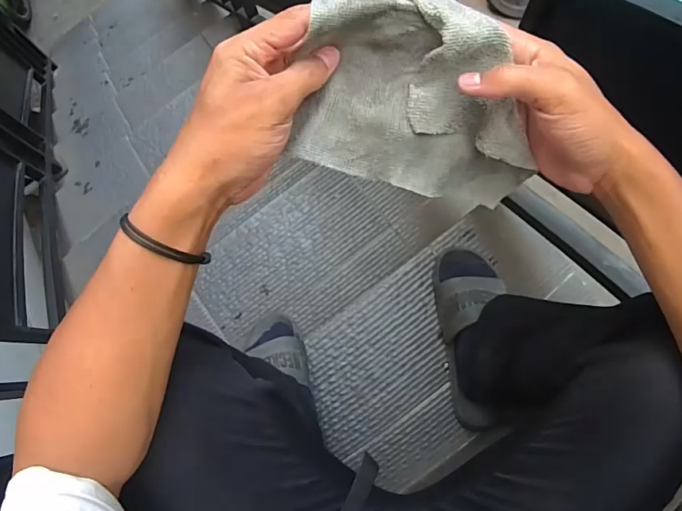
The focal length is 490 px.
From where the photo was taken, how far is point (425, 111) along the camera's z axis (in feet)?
0.959

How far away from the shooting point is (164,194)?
0.837 feet

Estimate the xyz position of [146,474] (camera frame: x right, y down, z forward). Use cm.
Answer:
(-14.2, 16.5, 31.8)

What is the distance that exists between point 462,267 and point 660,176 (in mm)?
543

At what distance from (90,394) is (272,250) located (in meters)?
0.731

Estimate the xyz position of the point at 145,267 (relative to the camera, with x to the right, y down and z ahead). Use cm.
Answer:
(-10.9, 0.8, 26.1)

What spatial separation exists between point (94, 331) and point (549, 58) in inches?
12.27

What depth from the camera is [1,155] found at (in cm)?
110.0

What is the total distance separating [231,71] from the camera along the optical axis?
247 mm

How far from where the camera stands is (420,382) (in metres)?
0.782

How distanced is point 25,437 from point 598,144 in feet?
1.276

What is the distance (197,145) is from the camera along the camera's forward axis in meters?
0.249

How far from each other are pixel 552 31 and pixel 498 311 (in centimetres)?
37.1

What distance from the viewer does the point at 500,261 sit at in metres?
0.802

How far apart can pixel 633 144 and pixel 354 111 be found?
170 millimetres

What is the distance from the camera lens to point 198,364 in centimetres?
34.8

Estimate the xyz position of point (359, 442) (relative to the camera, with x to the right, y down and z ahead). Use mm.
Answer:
(31, 308, 764)

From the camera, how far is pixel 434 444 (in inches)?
29.74
